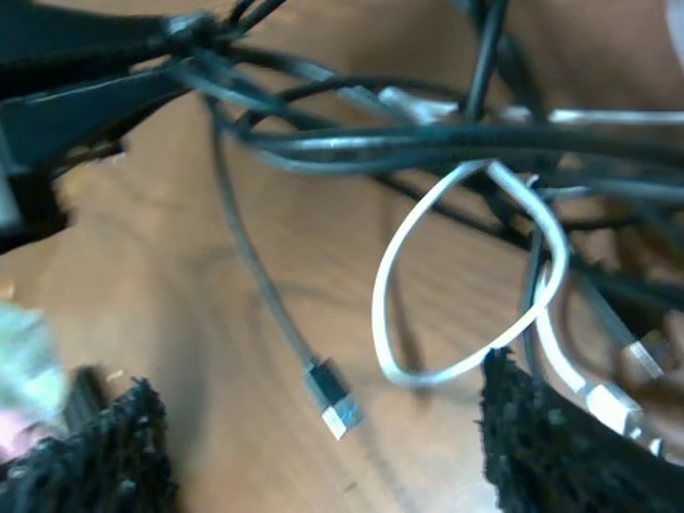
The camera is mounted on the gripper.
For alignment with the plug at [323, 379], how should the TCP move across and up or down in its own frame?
0.010 m to the right, 0.110 m down
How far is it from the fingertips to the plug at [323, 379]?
about 0.179 m
